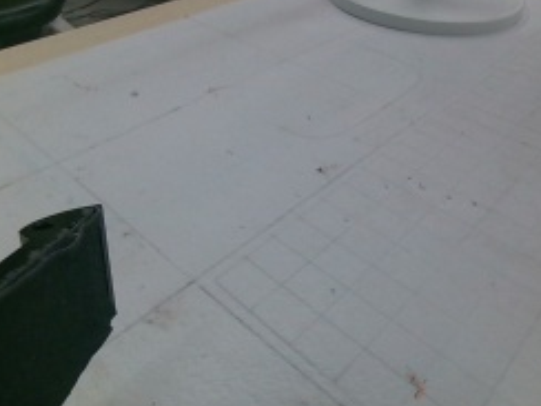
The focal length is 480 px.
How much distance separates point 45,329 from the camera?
0.07 meters

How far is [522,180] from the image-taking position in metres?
0.28

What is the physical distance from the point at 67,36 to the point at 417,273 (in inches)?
14.42

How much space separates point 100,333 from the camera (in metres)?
0.09

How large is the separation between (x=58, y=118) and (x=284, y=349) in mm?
228

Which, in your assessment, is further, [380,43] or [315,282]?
[380,43]

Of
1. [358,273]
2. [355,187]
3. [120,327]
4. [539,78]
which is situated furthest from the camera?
[539,78]

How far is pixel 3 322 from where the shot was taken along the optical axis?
6.3 centimetres

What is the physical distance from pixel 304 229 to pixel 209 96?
150mm

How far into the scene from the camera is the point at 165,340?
0.20m

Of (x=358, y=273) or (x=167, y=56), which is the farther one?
(x=167, y=56)

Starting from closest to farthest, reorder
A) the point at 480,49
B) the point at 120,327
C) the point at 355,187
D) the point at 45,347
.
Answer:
the point at 45,347, the point at 120,327, the point at 355,187, the point at 480,49

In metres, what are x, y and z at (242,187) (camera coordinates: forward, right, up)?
(0.275, -0.015, 0.009)

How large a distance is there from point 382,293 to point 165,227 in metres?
0.11

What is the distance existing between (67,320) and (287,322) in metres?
0.14

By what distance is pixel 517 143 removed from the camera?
0.31 m

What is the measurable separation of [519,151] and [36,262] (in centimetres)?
30.7

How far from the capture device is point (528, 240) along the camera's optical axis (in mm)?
244

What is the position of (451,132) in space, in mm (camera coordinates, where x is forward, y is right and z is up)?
(321, 123, 48)

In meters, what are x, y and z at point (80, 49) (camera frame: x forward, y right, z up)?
(0.408, -0.158, 0.128)

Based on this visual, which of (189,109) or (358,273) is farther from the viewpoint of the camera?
(189,109)

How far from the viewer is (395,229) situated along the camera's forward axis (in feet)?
0.82

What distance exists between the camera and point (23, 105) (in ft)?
1.12
